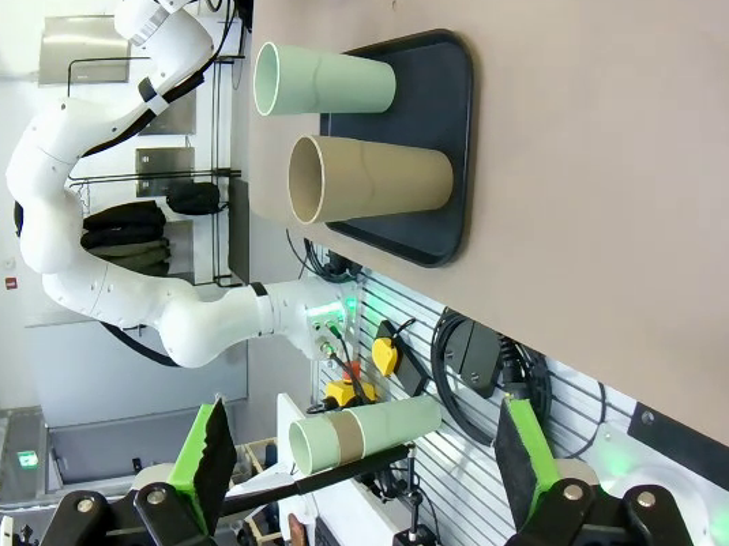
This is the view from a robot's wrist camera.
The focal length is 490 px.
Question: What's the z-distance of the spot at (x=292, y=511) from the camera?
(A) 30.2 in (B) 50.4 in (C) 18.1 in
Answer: (B) 50.4 in

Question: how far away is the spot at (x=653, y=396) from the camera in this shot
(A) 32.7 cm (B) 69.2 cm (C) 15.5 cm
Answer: (A) 32.7 cm

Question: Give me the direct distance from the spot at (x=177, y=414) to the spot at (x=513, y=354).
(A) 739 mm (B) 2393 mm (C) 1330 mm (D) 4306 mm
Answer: (D) 4306 mm

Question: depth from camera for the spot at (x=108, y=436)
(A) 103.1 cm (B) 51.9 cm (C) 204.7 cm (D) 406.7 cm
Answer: (D) 406.7 cm

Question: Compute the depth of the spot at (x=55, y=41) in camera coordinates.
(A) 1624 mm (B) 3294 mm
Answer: (B) 3294 mm

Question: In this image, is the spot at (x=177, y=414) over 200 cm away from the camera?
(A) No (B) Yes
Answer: (B) Yes

